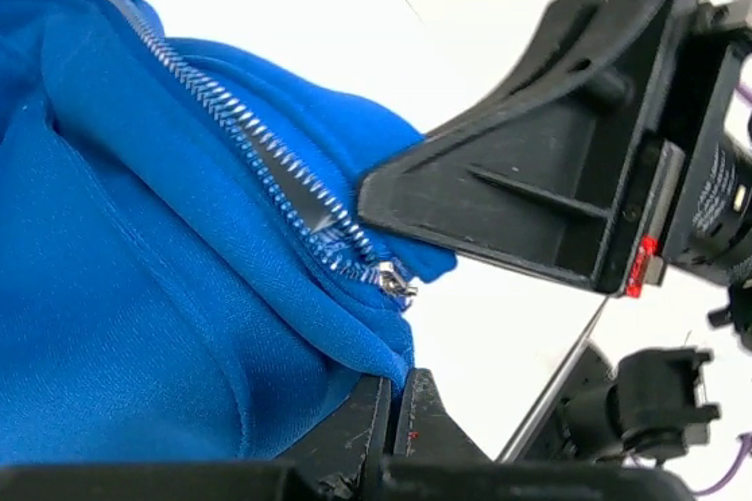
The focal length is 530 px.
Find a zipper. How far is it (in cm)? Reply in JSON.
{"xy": [268, 158], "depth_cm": 12.6}
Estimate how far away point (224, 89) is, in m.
0.130
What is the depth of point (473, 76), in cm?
65.4
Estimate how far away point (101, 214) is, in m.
0.123
